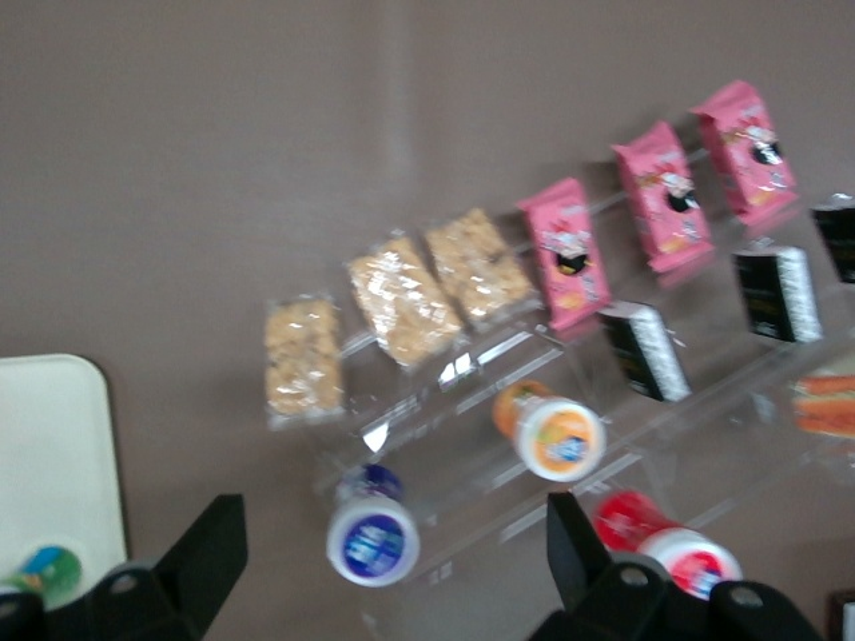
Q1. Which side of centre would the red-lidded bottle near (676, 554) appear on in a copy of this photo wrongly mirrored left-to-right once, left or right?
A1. left

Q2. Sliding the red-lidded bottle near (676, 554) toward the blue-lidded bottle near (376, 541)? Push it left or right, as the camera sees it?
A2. left

